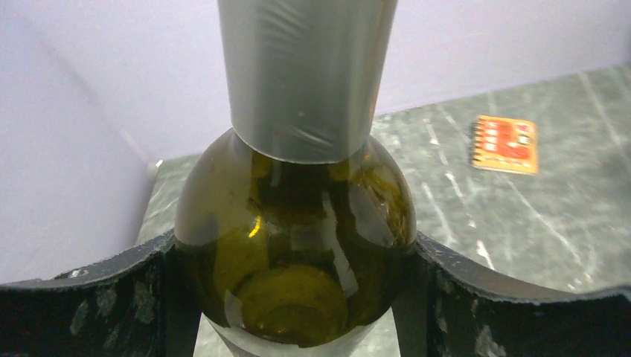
is point 328,306 closer than 5.6 centimetres to the camera
no
what depth is point 72,259 at
Use cm. A rough figure will do. Say it as you would aloud.
forty-three centimetres
camera to point 611,120 distance pls
Use cm. A rough figure will do. Say it as you would aloud.
forty-six centimetres
what is distance of point 78,111 to the camera
Use cm. A rough figure will do. Say it as you would aloud.
forty-nine centimetres
Tell me the distance between point 328,306 and point 72,259. Use cm. A rough figure will do. Say it as you would aloud.
forty-nine centimetres
depth check: point 598,280 beyond point 273,261?
yes
